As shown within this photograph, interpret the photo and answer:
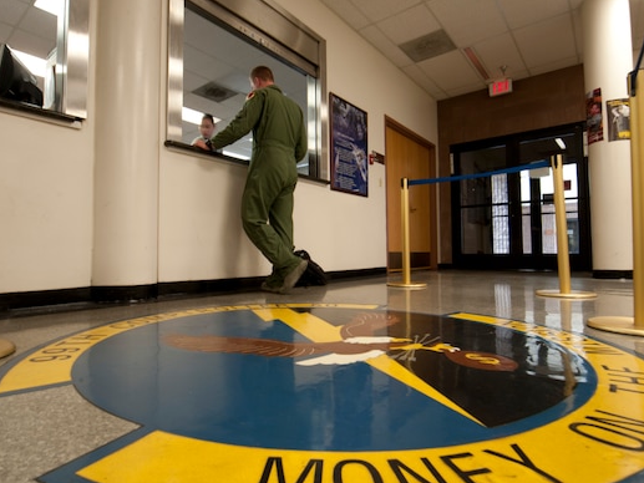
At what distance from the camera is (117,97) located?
78.8 inches

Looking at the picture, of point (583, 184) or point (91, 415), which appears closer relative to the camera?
point (91, 415)

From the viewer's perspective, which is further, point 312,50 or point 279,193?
point 312,50

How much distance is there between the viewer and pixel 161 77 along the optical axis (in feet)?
7.36

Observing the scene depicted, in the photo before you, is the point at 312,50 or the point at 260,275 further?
the point at 312,50

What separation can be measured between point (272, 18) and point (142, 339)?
2856 mm

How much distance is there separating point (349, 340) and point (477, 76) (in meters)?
5.15

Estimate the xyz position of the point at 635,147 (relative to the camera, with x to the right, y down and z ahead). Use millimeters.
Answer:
(992, -299, 1255)

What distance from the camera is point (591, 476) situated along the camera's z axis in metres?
0.45

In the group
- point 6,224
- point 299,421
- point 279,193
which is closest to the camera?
point 299,421

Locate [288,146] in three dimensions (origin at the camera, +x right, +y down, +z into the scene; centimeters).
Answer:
(-23, -64, 258)

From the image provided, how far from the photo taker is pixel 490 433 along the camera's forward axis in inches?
21.5

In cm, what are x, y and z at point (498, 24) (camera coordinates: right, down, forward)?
(183, -226, 404)

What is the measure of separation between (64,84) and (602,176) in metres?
4.24

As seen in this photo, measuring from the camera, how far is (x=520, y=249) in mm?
5288

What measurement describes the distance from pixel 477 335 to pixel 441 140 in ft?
17.1

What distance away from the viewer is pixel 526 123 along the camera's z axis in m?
5.21

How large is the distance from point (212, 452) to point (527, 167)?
244cm

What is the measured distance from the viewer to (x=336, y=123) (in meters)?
3.73

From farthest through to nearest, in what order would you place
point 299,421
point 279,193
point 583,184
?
point 583,184 → point 279,193 → point 299,421

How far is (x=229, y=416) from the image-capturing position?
1.96 feet

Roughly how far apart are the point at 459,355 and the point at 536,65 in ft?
17.1

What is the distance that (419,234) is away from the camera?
5449 millimetres
